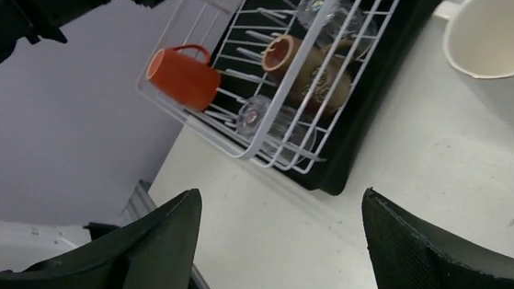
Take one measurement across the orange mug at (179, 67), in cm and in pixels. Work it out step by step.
True span ≈ 11.2 cm
Opposite edges: (157, 53), (216, 91)
Apparent span = √((216 - 157)² + (91 - 53)²) = 70 px
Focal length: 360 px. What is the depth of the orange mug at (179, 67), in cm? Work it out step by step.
Distance from the camera = focal length × true span / apparent span = 360 × 11.2 / 70 = 57.6 cm
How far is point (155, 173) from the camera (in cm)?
82.0
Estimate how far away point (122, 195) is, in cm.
79.3
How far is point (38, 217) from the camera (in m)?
0.71
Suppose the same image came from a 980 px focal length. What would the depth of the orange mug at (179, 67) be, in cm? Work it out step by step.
Distance from the camera = focal length × true span / apparent span = 980 × 11.2 / 70 = 156.8 cm
